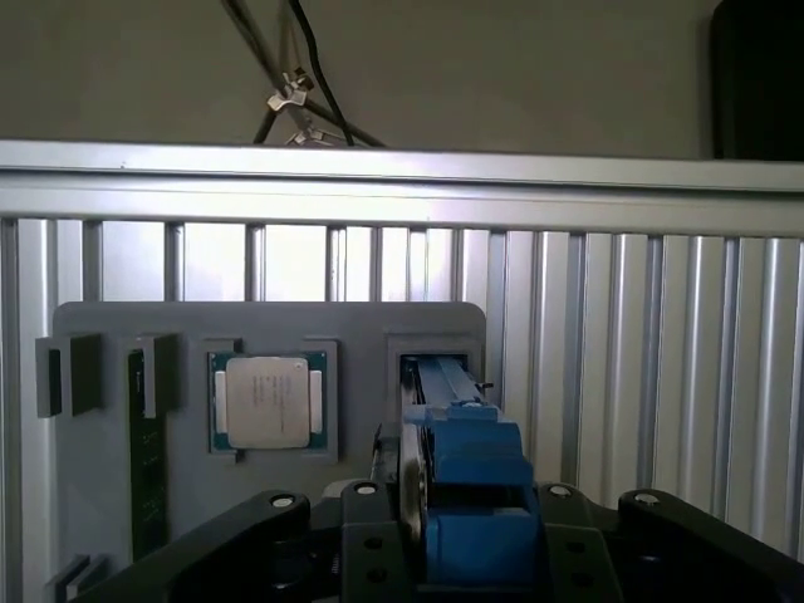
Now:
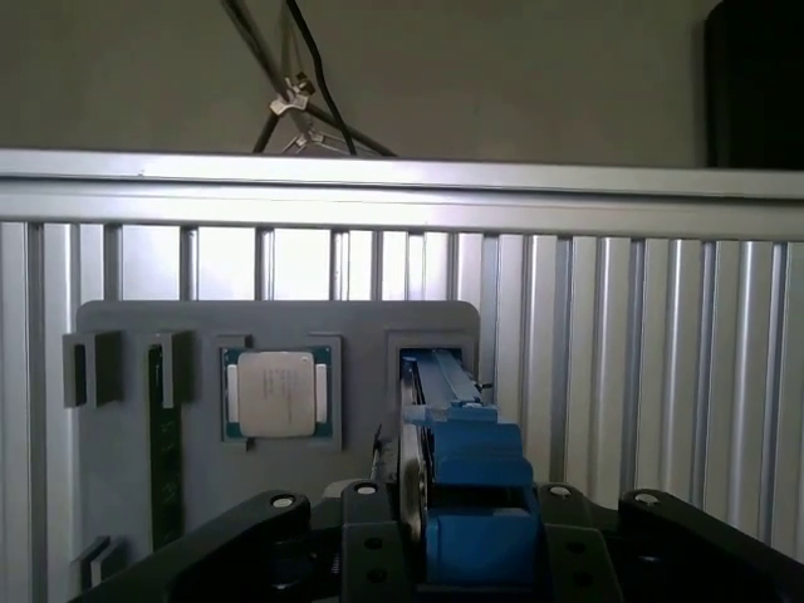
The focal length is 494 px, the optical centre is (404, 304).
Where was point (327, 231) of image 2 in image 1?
[322, 228]
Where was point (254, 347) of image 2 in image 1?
[244, 352]
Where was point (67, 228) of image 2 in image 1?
[43, 224]
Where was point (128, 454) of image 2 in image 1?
[109, 466]
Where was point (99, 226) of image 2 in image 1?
[78, 223]
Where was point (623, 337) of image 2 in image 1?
[640, 341]
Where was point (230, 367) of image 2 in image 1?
[218, 373]
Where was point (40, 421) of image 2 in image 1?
[15, 431]
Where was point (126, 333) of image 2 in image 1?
[106, 336]
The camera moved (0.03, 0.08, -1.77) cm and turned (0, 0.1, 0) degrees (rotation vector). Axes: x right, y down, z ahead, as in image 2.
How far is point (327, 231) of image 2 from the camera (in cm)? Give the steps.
Same point in image 1: (322, 228)
Lens distortion: small
Corrected for the turn = (322, 228) rotated by (0, -0.1, 0) degrees = (321, 228)
Parallax in x = 321 - 327 = -6 px, too small to triangulate
Depth by eye: about 26.0 cm
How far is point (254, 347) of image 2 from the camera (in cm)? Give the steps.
Same point in image 1: (244, 352)
Lens distortion: small
Corrected for the turn = (244, 352) rotated by (0, -0.1, 0) degrees = (243, 352)
Parallax in x = 243 - 254 = -11 px
Pixels from centre = 243 - 404 = -161 px
Depth = (focal length * move right - pixels from centre * move ahead) / parallax = (494 * 0.03 - (-161) * (-1.77)) / (-11) = (14.82 - 284.97) / (-11) = -270.15 / (-11) = 24.6 cm
